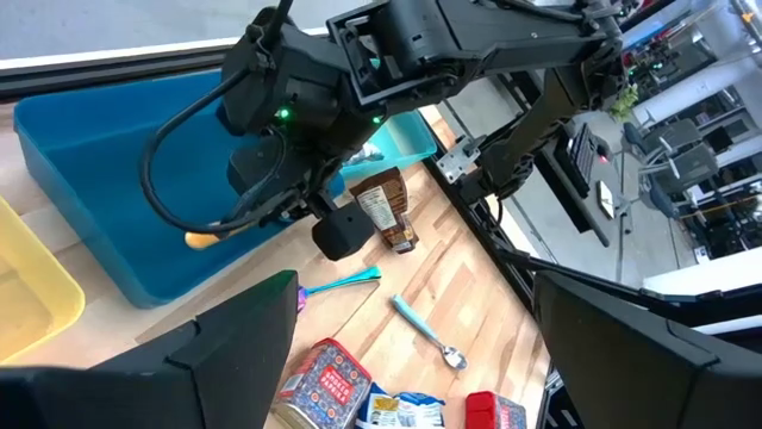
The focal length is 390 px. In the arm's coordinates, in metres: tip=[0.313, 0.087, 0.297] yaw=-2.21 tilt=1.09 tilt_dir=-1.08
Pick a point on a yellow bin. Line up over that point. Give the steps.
Yellow bin: at (41, 292)
Spot straight below the gripper: (150, 403)
Gap right in the image ≈ -0.098 m
Gap up in the image ≈ 0.067 m
Image right, in the arm's axes = (cos(yaw), sin(yaw)) = (cos(-2.21), sin(-2.21)) = (-0.597, -0.803)
Image up, in the arm's axes = (-sin(yaw), cos(yaw)) = (0.803, -0.597)
Move = gap right × image right + gap up × image up = -0.098 × (-0.597, -0.803) + 0.067 × (0.803, -0.597) = (0.112, 0.039) m
Goal = tip + move = (0.313, 0.087) + (0.112, 0.039) = (0.425, 0.126) m
Distance to move = √(0.112² + 0.039²) = 0.119 m
Lined up before moving (within 0.02 m)? 0.119 ≥ 0.02, so no
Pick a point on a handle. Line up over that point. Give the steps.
Handle: at (406, 310)
Spot straight below the gripper: (150, 403)
Gap right in the image ≈ 0.280 m
Gap up in the image ≈ 0.143 m
Image right, in the arm's axes = (cos(yaw), sin(yaw)) = (cos(-2.21), sin(-2.21)) = (-0.597, -0.803)
Image up, in the arm's axes = (-sin(yaw), cos(yaw)) = (0.803, -0.597)
Move = gap right × image right + gap up × image up = 0.280 × (-0.597, -0.803) + 0.143 × (0.803, -0.597) = (-0.052, -0.310) m
Goal = tip + move = (0.313, 0.087) + (-0.052, -0.310) = (0.261, -0.223) m
Distance to move = √((-0.052)² + (-0.310)²) = 0.314 m
Lined up before moving (within 0.02 m)? 0.314 ≥ 0.02, so no
